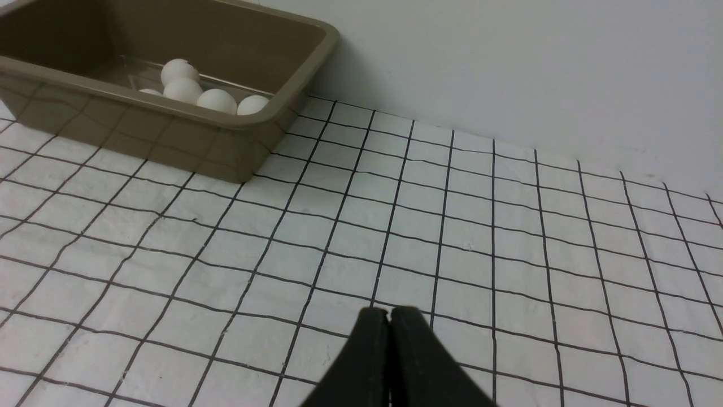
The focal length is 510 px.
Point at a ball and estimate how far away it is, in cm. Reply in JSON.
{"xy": [177, 69], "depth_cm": 54.5}
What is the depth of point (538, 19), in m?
0.502
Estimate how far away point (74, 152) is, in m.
0.480
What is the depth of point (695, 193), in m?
0.572
